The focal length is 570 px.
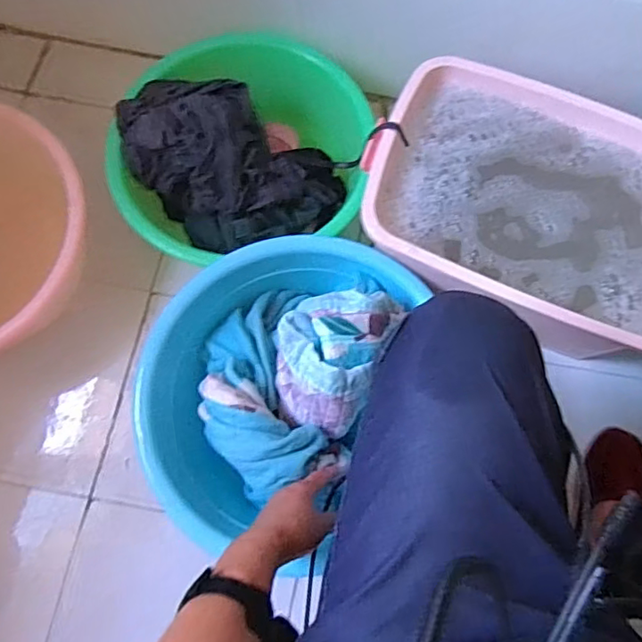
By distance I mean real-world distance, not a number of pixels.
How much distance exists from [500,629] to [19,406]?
847 mm

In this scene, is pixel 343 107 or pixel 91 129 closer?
pixel 343 107

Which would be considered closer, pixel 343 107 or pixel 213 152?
pixel 213 152

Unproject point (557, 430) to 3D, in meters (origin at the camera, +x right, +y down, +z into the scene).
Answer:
(0.186, 0.084, 0.445)

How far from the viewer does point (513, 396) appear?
1.353 feet

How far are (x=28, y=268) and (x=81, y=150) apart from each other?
10.48 inches

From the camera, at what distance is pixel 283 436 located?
2.167 ft

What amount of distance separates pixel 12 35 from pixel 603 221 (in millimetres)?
1039

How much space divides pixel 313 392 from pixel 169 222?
379 millimetres

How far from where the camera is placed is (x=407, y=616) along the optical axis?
0.394 metres

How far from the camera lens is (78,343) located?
3.311ft

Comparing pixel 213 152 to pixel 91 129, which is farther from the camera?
pixel 91 129

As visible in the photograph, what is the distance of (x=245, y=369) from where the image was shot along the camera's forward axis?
0.717 metres

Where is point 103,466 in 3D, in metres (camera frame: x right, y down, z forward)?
(-0.296, 0.196, 0.831)

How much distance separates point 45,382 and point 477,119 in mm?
804

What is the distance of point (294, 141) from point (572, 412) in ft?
1.971

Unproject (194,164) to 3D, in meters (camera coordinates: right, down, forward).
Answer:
(-0.167, -0.211, 0.765)

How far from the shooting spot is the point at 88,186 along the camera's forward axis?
3.544 feet

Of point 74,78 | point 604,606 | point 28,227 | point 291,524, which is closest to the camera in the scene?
point 604,606

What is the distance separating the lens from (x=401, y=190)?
0.721 m

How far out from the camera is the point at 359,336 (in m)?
0.664

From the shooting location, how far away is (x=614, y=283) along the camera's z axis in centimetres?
69.0

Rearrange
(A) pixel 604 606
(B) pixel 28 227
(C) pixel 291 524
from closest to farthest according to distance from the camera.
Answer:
(A) pixel 604 606 < (C) pixel 291 524 < (B) pixel 28 227
